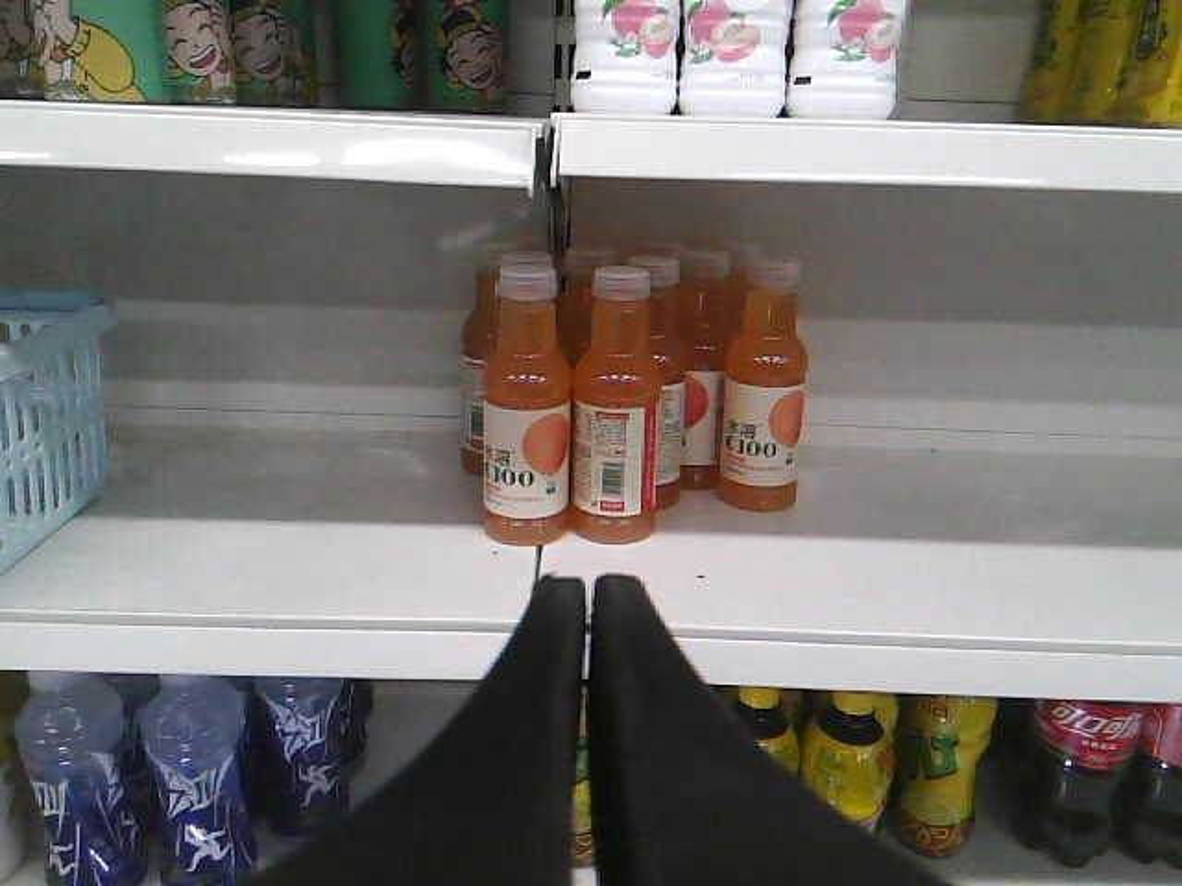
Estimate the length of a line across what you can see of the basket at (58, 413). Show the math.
Physical size ~ 18.0 cm
Opposite edges: (58, 292), (58, 526)
Apparent size = 526 - 292 = 234 px
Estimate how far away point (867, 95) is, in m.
0.531
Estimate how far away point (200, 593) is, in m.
0.584
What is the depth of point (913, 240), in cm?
82.9
